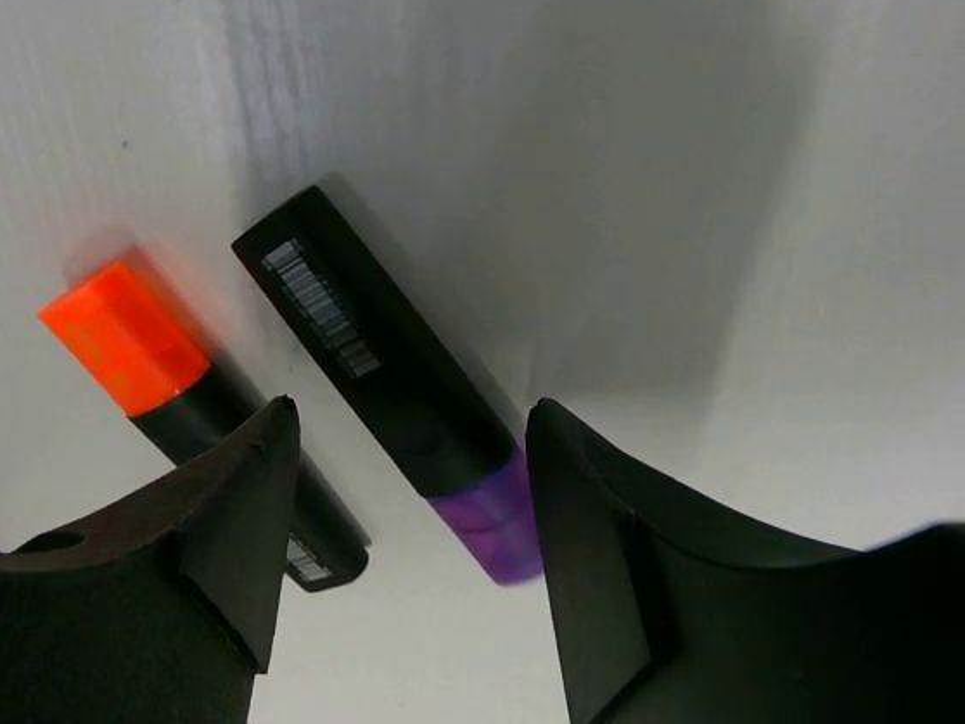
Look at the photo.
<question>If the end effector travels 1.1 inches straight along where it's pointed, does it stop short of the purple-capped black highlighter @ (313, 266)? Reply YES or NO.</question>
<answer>NO</answer>
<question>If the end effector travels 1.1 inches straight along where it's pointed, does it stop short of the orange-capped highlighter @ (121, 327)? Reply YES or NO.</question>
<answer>NO</answer>
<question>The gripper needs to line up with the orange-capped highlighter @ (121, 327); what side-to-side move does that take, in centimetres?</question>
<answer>left by 6.5 centimetres</answer>
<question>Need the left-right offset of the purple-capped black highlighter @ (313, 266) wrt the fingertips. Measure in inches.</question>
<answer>left by 0.8 inches</answer>
